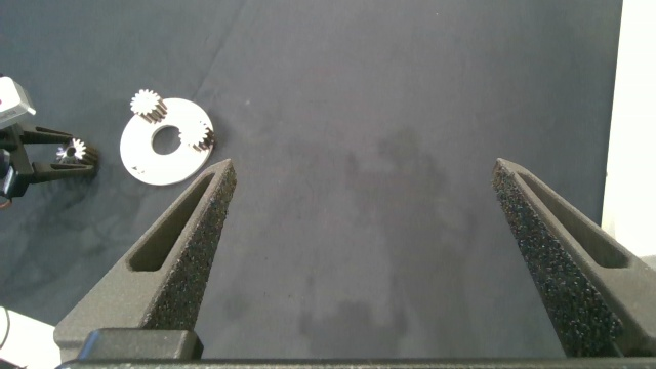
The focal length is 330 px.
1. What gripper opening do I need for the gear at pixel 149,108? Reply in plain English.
I'd put it at 1.9 inches.
